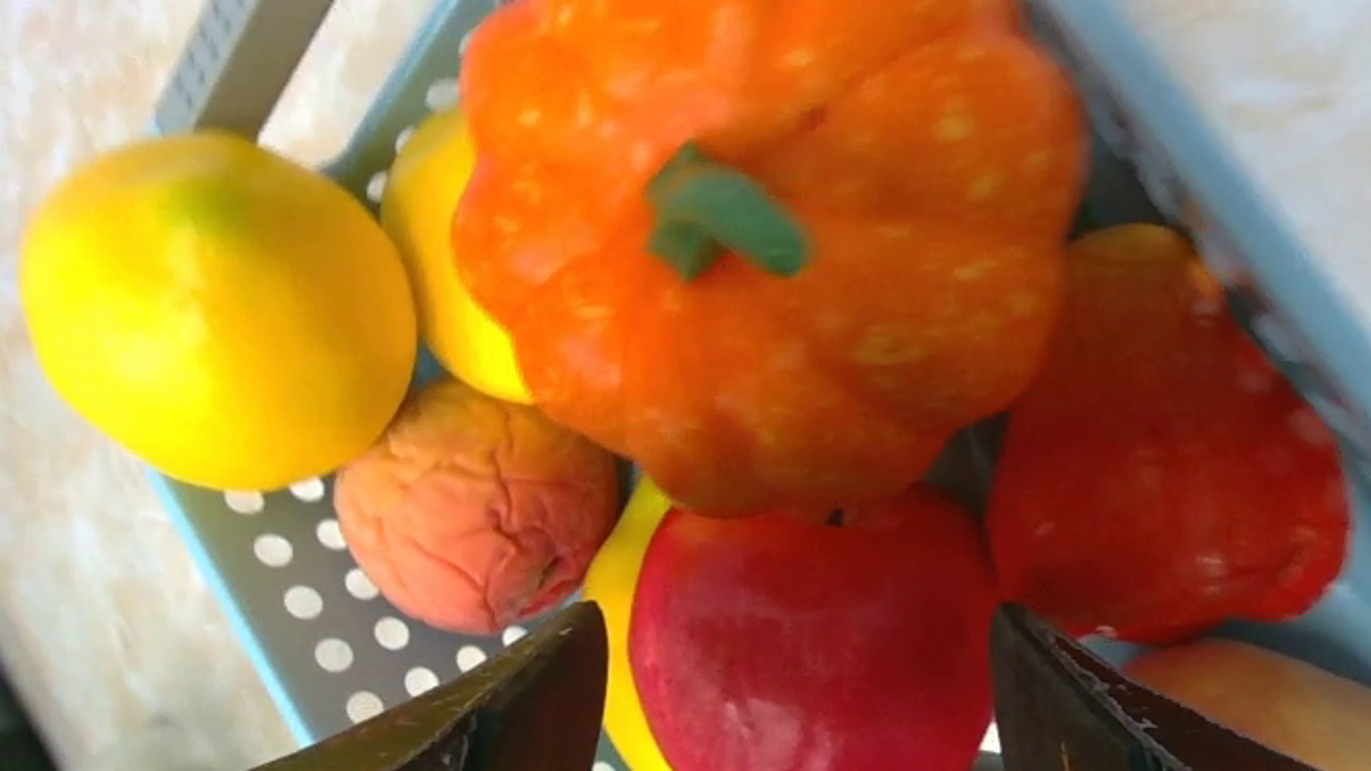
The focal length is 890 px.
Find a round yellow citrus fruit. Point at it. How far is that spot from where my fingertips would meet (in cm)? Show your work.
Where the fingertips would meet: at (797, 624), depth ≈ 14.9 cm
Round yellow citrus fruit: at (217, 297), depth ≈ 15.1 cm
Forward = object depth - fingertip depth = 15.1 - 14.9 = 0.2 cm
Right of the fingertips ≈ -9.9 cm
Down from the fingertips ≈ -5.5 cm
Total distance = √(forward² + right² + down²) = √(0.2² + (-9.9)² + (-5.5)²) = 11.3 cm
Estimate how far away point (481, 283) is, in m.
0.11
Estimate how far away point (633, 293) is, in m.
0.10
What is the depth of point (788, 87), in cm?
9.2
